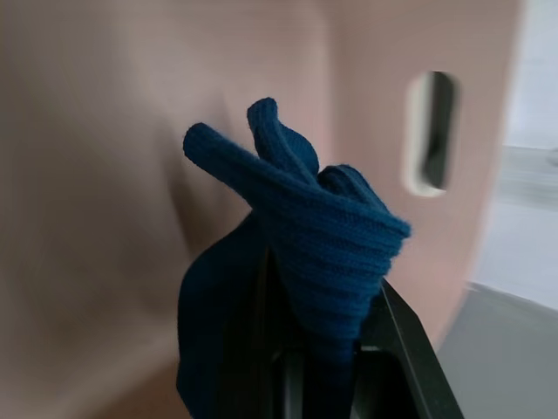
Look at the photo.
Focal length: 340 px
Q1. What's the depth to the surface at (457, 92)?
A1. Maybe 16.4 cm.

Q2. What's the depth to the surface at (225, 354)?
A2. Maybe 5.7 cm.

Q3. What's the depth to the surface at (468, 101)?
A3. Maybe 16.3 cm.

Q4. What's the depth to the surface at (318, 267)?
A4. Maybe 5.7 cm.

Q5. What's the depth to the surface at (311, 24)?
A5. Maybe 17.2 cm.

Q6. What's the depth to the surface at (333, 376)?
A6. Maybe 5.9 cm.

